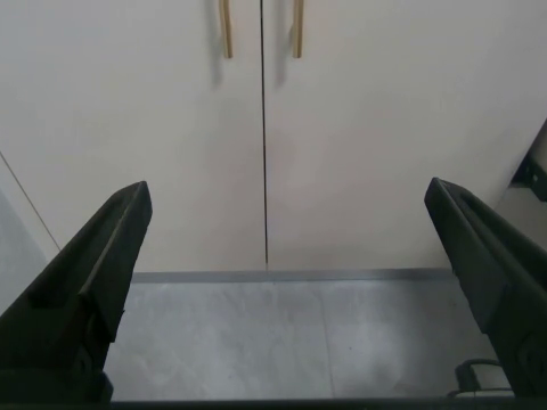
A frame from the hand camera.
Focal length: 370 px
depth excess of the spot at pixel (443, 277) over the spot at pixel (390, 130): 0.322 m.
the spot at pixel (335, 150)/the spot at pixel (309, 75) farther from lens: The spot at pixel (335, 150).
z offset the spot at pixel (440, 259) from the spot at pixel (247, 149): 0.192 m.
estimated depth of the spot at pixel (424, 89): 0.487 m.
point-to-point distance the spot at pixel (424, 89)–the spot at pixel (335, 150): 0.142 m.
